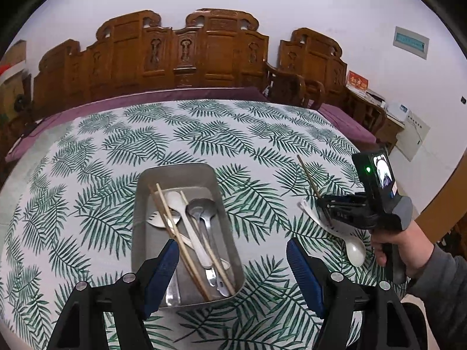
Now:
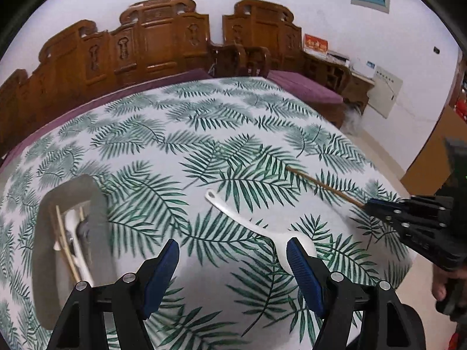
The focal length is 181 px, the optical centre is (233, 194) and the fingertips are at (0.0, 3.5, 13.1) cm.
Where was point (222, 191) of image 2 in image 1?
[308, 202]
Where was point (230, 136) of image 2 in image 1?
[306, 162]
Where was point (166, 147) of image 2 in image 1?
[259, 158]
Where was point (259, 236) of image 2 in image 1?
[333, 237]
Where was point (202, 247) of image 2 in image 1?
[299, 239]
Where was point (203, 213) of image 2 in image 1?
[297, 216]
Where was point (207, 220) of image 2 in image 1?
[301, 221]
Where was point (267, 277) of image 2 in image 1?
[338, 264]
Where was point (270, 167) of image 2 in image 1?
[335, 192]
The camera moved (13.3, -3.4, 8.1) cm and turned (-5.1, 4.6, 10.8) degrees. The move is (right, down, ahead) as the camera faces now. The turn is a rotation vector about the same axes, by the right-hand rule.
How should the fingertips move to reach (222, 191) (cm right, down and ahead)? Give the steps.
Match in image 1: (308, 202)
Lens distortion: too large to triangulate
Depth by eye ≈ 26.2 cm
Right of the camera = (x - centre x) × depth / focal length = (222 - 233) × 26.2 / 181 = -1.6 cm
Down from the camera = (y - centre y) × depth / focal length = (191 - 194) × 26.2 / 181 = -0.4 cm
From the fingertips = (right, down, depth) - fingertips = (-1.6, -0.4, 26.2) - (0.0, 3.5, 13.1) = (-1.6, -3.9, 13.1) cm
Would the fingertips close on that exact spot? no
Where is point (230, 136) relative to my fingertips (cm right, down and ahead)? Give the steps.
Match in image 1: (306, 162)
Lens distortion: too large to triangulate
Depth by eye ≈ 34.7 cm
Right of the camera ≈ -0.6 cm
Down from the camera ≈ -11.5 cm
From the fingertips = (right, down, depth) - fingertips = (-0.6, -11.5, 34.7) - (0.0, 3.5, 13.1) = (-0.6, -15.0, 21.6) cm
Would the fingertips close on that exact spot? no
